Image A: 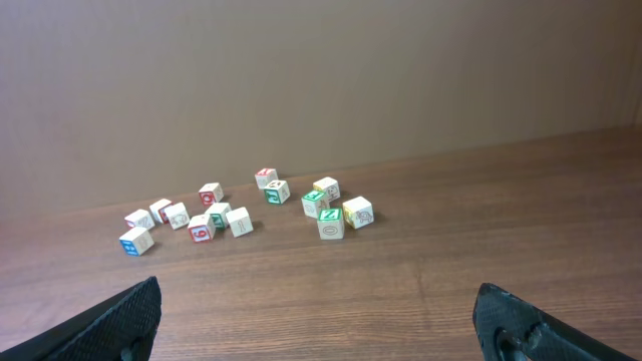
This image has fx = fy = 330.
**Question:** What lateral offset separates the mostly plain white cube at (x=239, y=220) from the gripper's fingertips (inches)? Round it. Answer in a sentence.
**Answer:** The lateral move that lines the hand up with the mostly plain white cube at (x=239, y=220) is 5 inches left.

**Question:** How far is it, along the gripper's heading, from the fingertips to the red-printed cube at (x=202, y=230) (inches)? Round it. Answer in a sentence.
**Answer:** The approach depth from the fingertips to the red-printed cube at (x=202, y=230) is about 13 inches.

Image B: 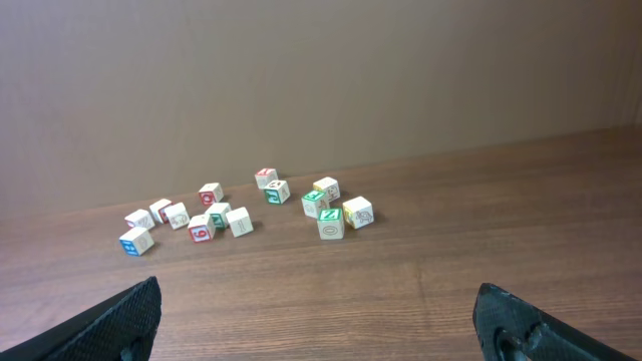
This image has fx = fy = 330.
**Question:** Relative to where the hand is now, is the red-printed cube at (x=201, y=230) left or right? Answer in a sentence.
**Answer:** Compared with the jaws, the red-printed cube at (x=201, y=230) is off to the left.

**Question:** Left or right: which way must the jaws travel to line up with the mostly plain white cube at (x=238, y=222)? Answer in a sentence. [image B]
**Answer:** The mostly plain white cube at (x=238, y=222) is positioned to the gripper's left.

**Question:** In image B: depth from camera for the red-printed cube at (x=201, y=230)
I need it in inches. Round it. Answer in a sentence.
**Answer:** The red-printed cube at (x=201, y=230) appears at a camera distance of 19 inches.

